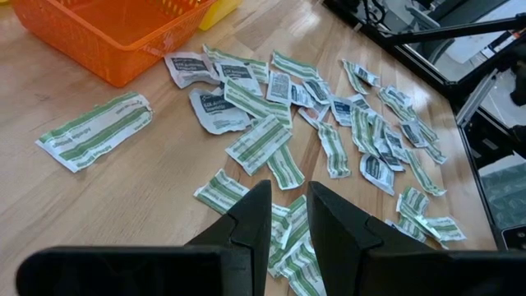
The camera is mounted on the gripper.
| length estimate for the single sachet at (94, 131) | 82 millimeters |
| the single sachet at (94, 131) camera depth | 203 millimeters |
